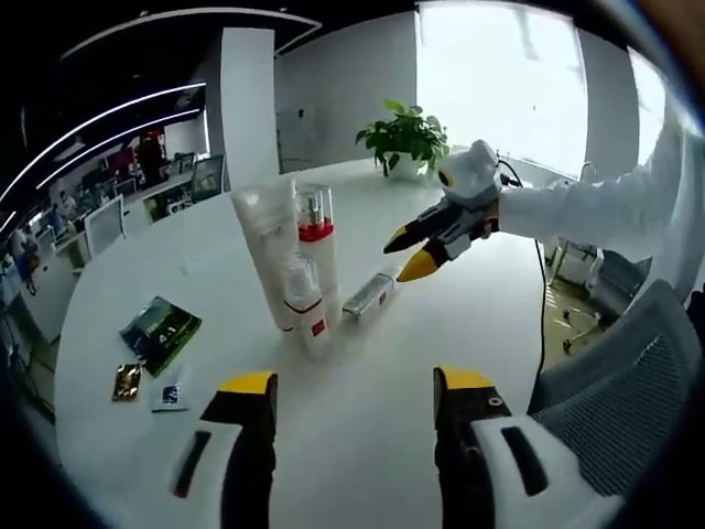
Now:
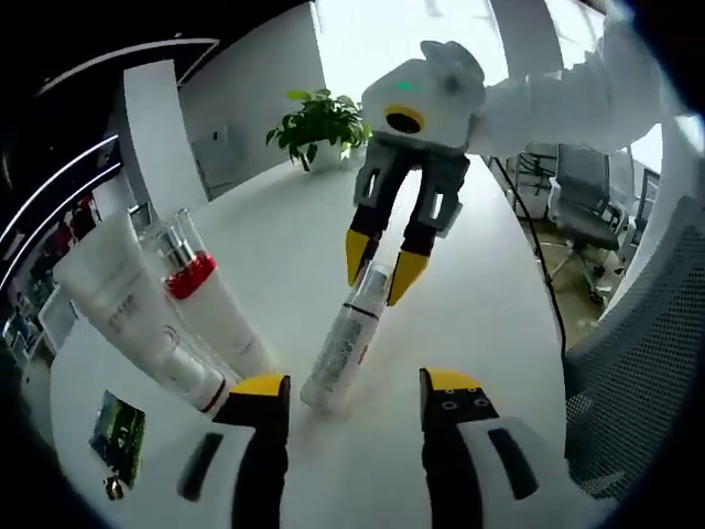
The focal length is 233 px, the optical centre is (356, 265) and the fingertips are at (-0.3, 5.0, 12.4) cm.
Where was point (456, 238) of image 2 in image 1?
[478, 274]
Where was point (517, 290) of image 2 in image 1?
[514, 321]
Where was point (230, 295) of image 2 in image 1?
[334, 251]
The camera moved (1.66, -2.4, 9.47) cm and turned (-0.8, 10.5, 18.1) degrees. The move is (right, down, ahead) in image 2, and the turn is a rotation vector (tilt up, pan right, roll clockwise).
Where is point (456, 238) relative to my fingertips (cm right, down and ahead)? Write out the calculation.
Same point in image 1: (478, 274)
Lens distortion: too large to triangulate
Depth ≈ 32.2 cm
Right of the camera ≈ 14.8 cm
Down from the camera ≈ -4.0 cm
Offset = (right, down, depth) − fingertips = (14.8, -4.0, 32.2) − (-0.3, 5.0, 12.4) = (15.1, -9.0, 19.8) cm
Between the fingers? no
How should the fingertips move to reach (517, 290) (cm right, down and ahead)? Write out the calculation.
Same point in image 1: (514, 321)
Lens distortion: too large to triangulate
Depth ≈ 21.9 cm
Right of the camera ≈ 18.3 cm
Down from the camera ≈ 2.9 cm
Offset = (right, down, depth) − fingertips = (18.3, 2.9, 21.9) − (-0.3, 5.0, 12.4) = (18.6, -2.1, 9.5) cm
Between the fingers? no
